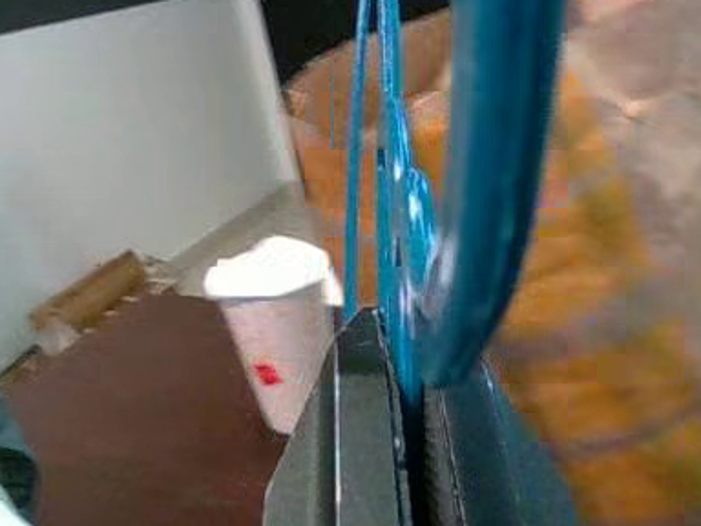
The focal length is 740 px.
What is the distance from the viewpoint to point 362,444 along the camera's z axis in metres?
0.076

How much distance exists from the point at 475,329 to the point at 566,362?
20.9 centimetres

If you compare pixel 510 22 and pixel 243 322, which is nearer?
pixel 510 22

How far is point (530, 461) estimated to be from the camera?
0.078 m

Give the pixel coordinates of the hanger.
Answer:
(499, 72)

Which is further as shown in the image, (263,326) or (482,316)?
(263,326)

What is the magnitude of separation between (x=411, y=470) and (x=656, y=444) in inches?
8.31

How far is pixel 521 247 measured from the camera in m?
0.057

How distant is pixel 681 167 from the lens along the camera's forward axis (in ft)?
0.792

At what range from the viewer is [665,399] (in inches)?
10.04

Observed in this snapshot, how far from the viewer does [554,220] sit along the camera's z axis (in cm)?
23.6

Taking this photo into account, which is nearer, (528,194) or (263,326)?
(528,194)

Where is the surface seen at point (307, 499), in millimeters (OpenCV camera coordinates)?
(-4, 23, 73)

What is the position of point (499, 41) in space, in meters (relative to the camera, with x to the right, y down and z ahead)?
(0.011, -0.016, 0.054)

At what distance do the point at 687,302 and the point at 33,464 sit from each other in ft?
1.191

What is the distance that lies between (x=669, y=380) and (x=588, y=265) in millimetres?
51

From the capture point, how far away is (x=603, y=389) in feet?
0.844

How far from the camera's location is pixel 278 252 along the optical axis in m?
0.538
